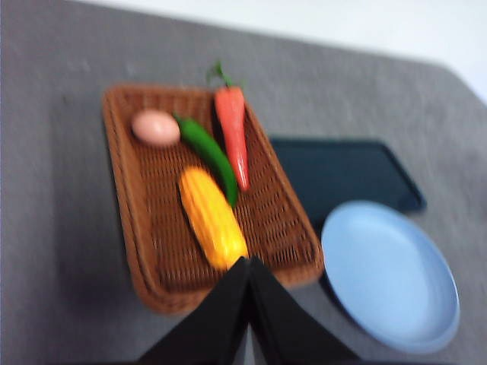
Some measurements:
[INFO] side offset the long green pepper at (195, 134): Left 7.2 centimetres.
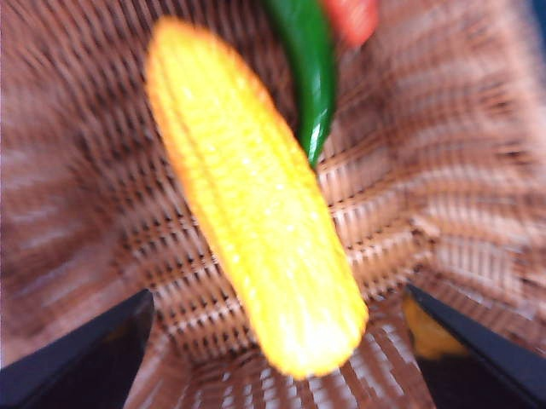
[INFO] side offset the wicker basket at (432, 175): Right 6.3 centimetres.
